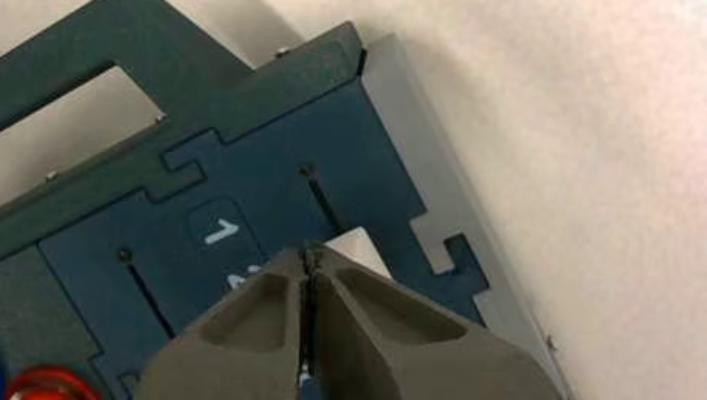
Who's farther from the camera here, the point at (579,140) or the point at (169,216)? the point at (579,140)
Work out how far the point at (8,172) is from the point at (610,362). 25.7 cm
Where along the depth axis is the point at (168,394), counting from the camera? 7.5 cm
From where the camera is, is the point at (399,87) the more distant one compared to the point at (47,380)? no
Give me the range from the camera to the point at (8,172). 26.3 cm
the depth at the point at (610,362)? 28.0 cm
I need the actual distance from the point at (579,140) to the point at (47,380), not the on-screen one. 19.7 cm
